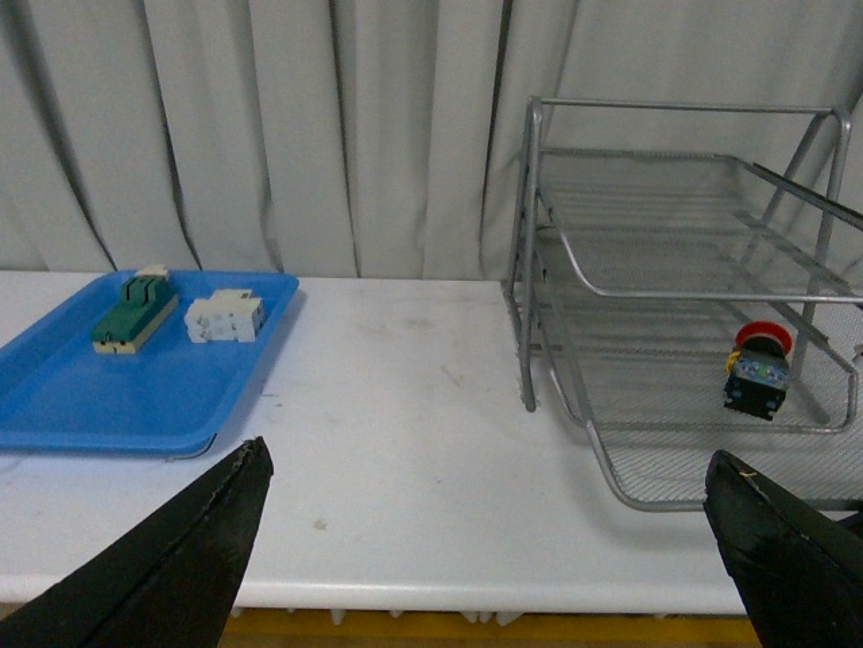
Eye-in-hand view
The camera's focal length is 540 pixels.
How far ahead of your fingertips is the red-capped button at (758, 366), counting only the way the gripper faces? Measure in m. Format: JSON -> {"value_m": 0.237}
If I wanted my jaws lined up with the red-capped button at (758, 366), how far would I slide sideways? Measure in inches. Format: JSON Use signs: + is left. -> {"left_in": -8.8}
